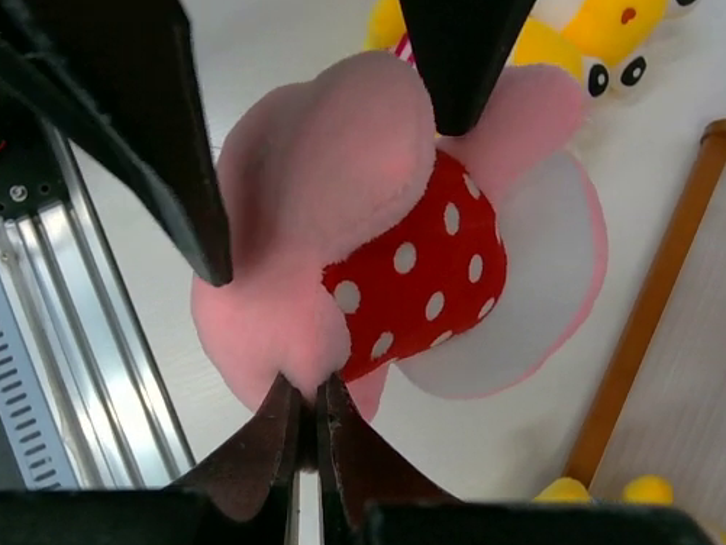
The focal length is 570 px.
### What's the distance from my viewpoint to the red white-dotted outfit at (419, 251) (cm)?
15.5 cm

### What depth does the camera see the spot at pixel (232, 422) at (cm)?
44.4 cm

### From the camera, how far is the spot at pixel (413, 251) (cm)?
15.4 cm

